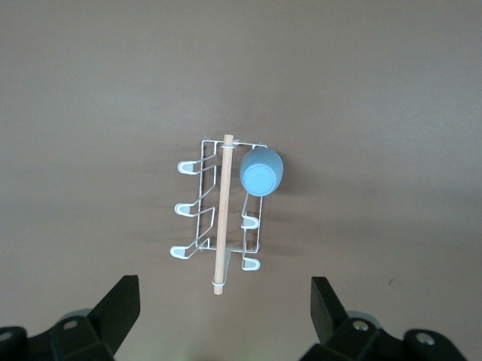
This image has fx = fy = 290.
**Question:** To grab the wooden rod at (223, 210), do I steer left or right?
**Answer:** left

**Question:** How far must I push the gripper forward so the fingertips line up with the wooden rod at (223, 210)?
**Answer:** 27.6cm

